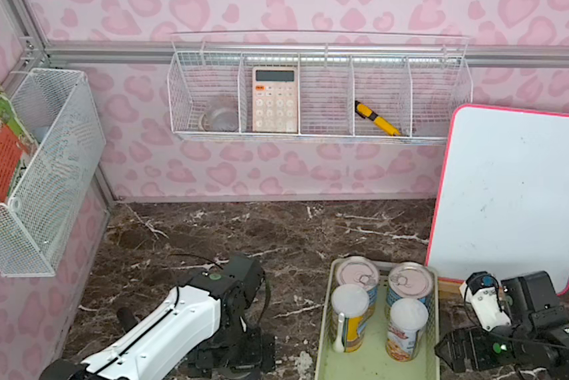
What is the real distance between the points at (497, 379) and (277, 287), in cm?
47.1
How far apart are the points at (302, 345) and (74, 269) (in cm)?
56.4
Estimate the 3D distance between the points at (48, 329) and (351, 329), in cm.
62.6
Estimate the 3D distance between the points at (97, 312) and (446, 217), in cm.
73.1
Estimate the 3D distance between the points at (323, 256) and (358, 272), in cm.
18.0
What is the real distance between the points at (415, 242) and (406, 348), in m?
0.310
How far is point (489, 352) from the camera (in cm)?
75.6
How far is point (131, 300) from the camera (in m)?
1.055
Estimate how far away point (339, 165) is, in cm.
120.6
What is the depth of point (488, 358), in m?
0.760
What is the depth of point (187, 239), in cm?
116.0
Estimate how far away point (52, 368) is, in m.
0.472
